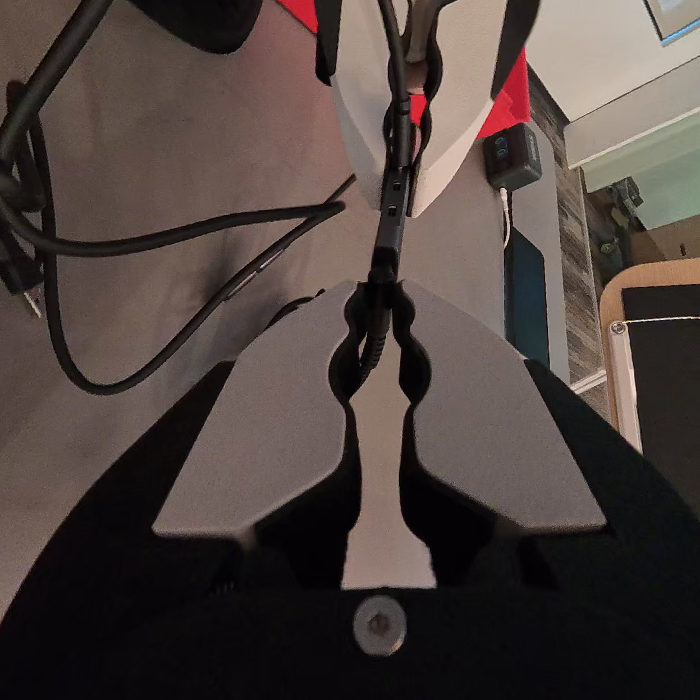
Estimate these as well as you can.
Check: point x=509, y=284 nearer than 100 cm to camera? (yes/no) Answer: Yes.
Which is the far one, point x=260, y=14 or point x=290, y=351? Answer: point x=260, y=14
how far between point x=334, y=358 and point x=290, y=351
[centimeters] Round it. Answer: 1
